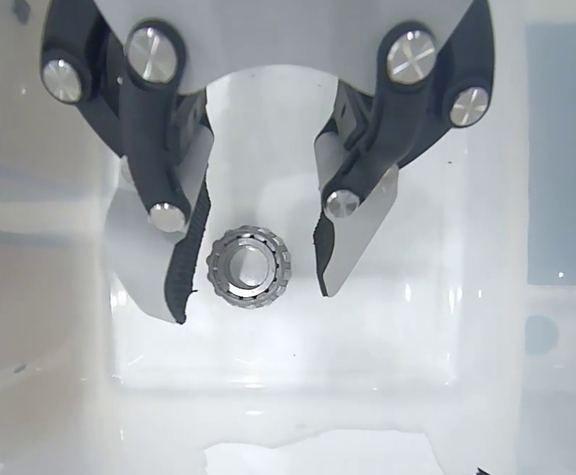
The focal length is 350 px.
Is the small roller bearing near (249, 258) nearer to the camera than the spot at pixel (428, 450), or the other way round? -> the spot at pixel (428, 450)
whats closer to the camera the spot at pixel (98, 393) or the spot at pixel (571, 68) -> the spot at pixel (98, 393)
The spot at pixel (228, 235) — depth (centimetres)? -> roughly 15.7 cm
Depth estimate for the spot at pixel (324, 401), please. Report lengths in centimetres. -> roughly 15.7 cm
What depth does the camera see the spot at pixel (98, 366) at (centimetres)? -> roughly 14.9 cm
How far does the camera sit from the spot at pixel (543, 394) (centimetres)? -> roughly 15.8 cm
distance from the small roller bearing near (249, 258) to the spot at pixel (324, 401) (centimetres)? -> roughly 7.7 cm
